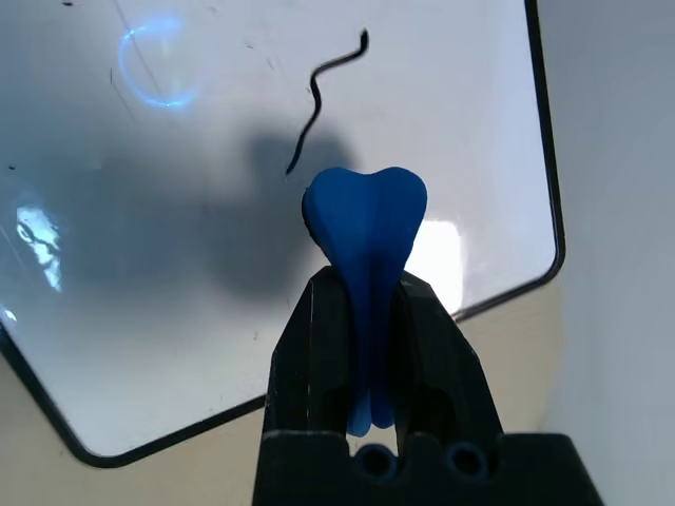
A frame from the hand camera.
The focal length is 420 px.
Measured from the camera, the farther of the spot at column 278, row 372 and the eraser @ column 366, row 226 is the eraser @ column 366, row 226.
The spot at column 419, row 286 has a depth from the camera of 10.5 centimetres.
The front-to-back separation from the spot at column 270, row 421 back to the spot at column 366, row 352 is 3.3 centimetres.
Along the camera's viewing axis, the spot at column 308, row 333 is 9.1 centimetres out.
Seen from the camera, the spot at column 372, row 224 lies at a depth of 10.8 centimetres.
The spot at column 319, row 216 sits 10.6 centimetres from the camera.
